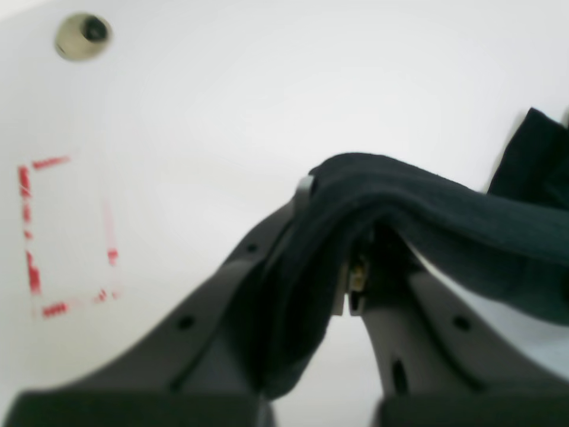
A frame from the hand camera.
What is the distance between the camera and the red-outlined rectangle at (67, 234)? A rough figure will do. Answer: 36 centimeters.
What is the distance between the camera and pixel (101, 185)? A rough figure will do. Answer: 37 centimeters.
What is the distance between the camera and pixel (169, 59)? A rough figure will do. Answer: 41 centimeters.
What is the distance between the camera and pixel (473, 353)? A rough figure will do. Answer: 5 centimeters.
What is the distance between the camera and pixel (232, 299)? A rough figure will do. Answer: 7 centimeters.
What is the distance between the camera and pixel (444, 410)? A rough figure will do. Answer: 4 centimeters.
